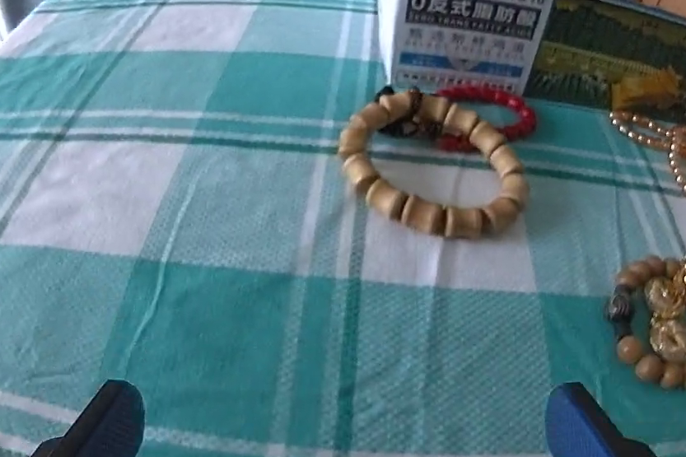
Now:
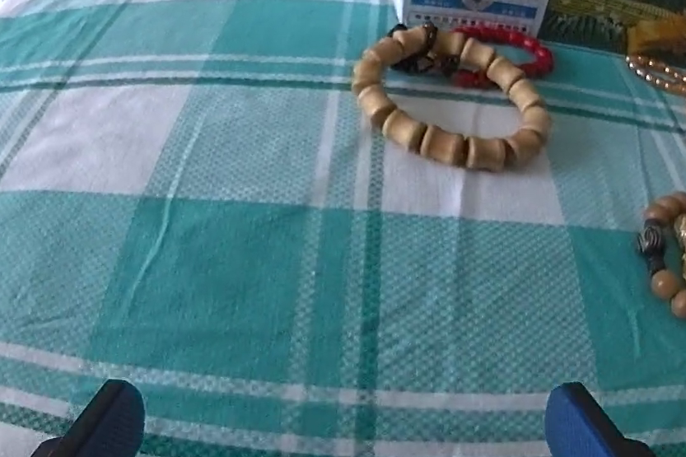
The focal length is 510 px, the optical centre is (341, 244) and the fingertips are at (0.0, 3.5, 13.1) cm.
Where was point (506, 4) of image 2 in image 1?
[493, 64]
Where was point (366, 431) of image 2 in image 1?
out of view
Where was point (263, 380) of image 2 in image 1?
[248, 440]
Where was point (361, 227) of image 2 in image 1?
[342, 296]
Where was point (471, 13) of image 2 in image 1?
[458, 73]
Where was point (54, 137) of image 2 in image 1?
[54, 191]
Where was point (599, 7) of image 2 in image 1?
[584, 65]
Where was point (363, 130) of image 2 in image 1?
[348, 197]
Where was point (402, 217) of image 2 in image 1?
[380, 286]
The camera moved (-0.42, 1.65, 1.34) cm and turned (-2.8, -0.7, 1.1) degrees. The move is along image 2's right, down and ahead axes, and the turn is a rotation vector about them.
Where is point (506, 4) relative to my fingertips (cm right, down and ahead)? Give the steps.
In image 1: (493, 64)
Lens distortion: too large to triangulate
Estimated depth ≈ 26.1 cm
Right of the camera ≈ 9.6 cm
Down from the camera ≈ -13.9 cm
Offset = (right, down, depth) - fingertips = (9.6, -13.9, 26.1) - (0.0, 3.5, 13.1) = (9.6, -17.4, 13.0) cm
Between the fingers? no
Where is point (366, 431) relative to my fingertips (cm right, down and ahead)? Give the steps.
In image 1: out of view, so can't triangulate
Estimated depth ≈ 14.0 cm
Right of the camera ≈ 0.7 cm
Down from the camera ≈ 5.4 cm
Offset = (right, down, depth) - fingertips = (0.7, 5.4, 14.0) - (0.0, 3.5, 13.1) = (0.7, 1.9, 0.9) cm
Between the fingers? no
